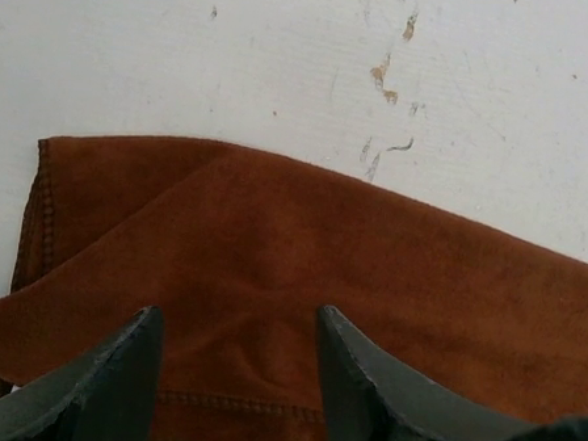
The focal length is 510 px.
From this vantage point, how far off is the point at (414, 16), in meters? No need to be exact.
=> 0.29 m.
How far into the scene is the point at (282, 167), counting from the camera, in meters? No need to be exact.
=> 0.26 m.
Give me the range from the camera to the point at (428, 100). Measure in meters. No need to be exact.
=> 0.29 m.
